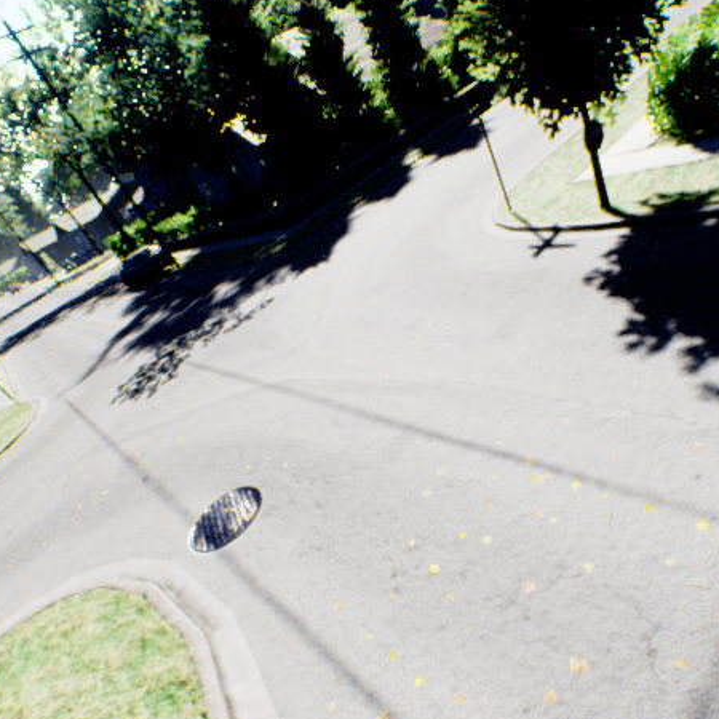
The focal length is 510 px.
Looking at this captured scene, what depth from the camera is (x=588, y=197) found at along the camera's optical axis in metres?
10.2

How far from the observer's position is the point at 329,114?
995 inches

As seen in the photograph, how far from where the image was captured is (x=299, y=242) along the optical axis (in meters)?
20.1

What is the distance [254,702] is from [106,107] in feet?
104

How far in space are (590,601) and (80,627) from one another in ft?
20.2

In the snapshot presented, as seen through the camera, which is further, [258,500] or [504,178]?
[504,178]

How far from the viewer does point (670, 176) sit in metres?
9.23

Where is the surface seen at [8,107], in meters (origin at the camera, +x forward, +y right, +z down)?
(42.80, -27.24, -19.51)

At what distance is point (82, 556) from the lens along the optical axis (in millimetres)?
8139

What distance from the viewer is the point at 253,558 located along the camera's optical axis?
6.21 m

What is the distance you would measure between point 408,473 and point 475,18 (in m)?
6.73

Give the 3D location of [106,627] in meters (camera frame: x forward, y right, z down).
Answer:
(6.29, -3.08, 3.28)

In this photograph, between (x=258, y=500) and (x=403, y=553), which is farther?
(x=258, y=500)

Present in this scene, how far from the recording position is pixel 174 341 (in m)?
16.5

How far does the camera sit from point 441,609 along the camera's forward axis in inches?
172

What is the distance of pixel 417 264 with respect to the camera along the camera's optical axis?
11.9m

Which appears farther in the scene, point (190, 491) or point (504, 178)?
point (504, 178)

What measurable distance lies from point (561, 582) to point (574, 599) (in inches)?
7.4

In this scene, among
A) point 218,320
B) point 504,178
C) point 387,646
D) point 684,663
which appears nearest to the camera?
point 684,663

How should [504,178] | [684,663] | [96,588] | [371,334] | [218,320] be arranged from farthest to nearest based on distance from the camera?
1. [218,320]
2. [504,178]
3. [371,334]
4. [96,588]
5. [684,663]

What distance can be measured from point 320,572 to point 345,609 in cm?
65

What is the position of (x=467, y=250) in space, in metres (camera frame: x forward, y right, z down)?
(11.19, 2.38, -2.37)

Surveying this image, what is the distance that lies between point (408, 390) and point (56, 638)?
562 cm
